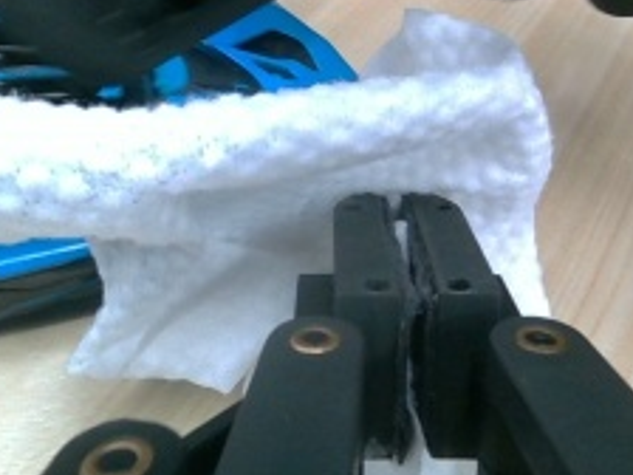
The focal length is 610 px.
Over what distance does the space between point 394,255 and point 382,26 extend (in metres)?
0.13

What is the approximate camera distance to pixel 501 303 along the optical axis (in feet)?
0.21

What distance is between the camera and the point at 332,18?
7.12 inches

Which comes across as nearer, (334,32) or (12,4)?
(12,4)

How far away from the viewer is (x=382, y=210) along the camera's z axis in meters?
0.09

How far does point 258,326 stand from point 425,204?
33 millimetres

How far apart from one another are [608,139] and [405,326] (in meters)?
0.15

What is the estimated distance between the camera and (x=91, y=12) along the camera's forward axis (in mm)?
74

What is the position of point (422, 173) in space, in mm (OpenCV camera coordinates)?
(16, -9, 90)

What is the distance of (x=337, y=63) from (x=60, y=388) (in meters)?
0.09

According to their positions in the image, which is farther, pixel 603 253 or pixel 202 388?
pixel 603 253

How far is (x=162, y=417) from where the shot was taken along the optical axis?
11.7cm

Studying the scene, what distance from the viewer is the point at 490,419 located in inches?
2.49

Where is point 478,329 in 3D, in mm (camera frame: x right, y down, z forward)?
(17, 9, 63)

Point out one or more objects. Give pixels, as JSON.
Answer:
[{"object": "white wet wipe", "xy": [300, 165]}]

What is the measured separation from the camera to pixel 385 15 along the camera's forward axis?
0.613 feet

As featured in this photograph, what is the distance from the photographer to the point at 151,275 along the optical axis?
3.64 inches

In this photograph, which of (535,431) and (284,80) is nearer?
(535,431)
